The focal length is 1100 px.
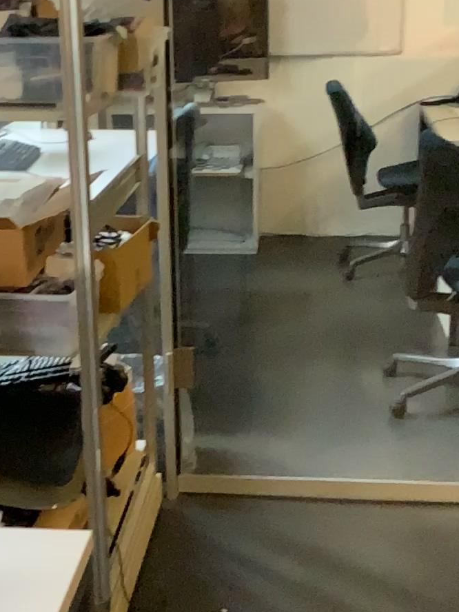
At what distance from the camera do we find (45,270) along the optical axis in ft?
7.91

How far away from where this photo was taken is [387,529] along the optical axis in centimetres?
303

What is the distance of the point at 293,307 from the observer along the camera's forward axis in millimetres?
4939

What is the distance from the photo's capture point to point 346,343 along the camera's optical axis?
4.39m

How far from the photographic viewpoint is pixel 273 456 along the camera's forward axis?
3.37 metres

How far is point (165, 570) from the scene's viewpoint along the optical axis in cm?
283

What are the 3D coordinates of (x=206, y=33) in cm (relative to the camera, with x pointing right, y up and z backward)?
(-6, 71, -286)

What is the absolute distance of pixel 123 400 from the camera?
297 centimetres

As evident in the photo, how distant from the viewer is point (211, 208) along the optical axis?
2.99 meters

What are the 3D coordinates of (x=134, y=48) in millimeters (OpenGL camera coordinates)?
(-216, 582, -2486)

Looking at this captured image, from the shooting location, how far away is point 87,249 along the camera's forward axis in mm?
2456

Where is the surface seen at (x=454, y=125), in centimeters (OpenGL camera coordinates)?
(68, 55, -337)
